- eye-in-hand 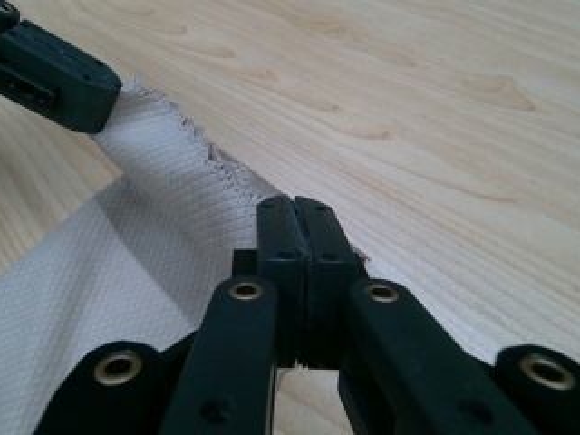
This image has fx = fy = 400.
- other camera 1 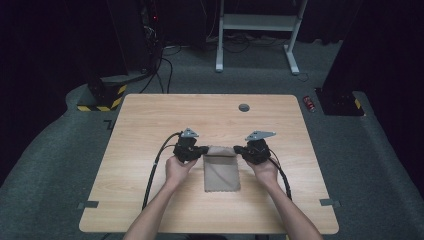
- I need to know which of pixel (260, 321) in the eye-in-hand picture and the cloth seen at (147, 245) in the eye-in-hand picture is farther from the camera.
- I think the cloth seen at (147, 245) in the eye-in-hand picture.
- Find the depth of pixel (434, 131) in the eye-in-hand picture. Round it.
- Somewhere near 8 inches.
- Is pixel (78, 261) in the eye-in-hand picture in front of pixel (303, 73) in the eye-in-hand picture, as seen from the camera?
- Yes
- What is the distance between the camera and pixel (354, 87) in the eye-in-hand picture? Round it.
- Approximately 9 inches.
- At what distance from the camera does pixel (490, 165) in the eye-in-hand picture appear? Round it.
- Roughly 8 inches.
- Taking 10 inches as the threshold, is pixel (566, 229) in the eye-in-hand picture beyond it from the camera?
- No
